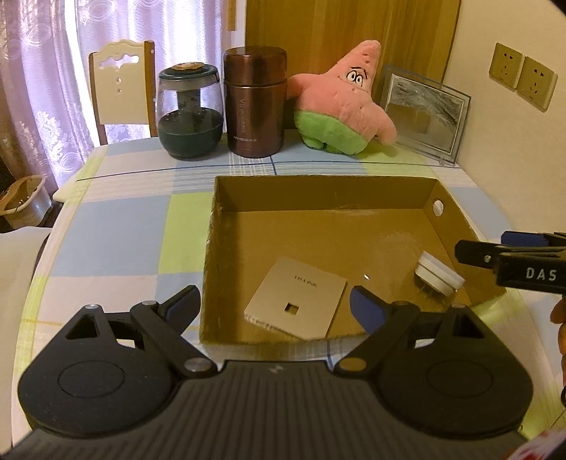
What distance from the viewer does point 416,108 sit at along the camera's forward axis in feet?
1.59

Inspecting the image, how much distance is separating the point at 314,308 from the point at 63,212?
416mm

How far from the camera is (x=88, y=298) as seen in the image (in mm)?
249

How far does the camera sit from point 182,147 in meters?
0.42

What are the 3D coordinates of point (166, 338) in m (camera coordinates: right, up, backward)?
(-0.033, -0.034, -0.070)

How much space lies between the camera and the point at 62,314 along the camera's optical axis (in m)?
0.23

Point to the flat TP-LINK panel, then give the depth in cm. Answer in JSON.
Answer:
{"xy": [296, 298], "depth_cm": 26.9}

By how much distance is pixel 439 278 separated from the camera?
0.25 metres

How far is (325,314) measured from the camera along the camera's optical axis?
0.26 metres

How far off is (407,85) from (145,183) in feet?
1.83

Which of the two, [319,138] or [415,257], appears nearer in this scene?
[415,257]

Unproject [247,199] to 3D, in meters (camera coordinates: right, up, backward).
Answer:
(-0.038, 0.035, -0.351)

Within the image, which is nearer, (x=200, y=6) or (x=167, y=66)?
(x=200, y=6)

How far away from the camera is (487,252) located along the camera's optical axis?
0.14 metres

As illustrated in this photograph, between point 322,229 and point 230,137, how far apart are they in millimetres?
246

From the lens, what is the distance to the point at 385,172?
1.525 feet

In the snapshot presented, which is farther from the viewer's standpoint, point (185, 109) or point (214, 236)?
point (185, 109)

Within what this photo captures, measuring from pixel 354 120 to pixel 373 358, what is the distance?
1.421 feet
